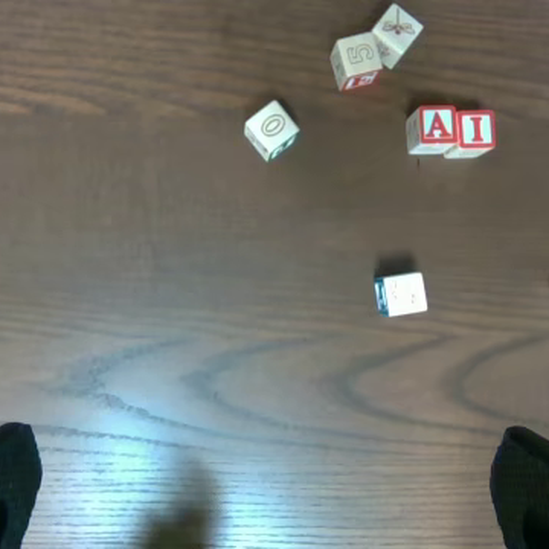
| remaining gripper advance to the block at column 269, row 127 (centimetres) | 31.5 |
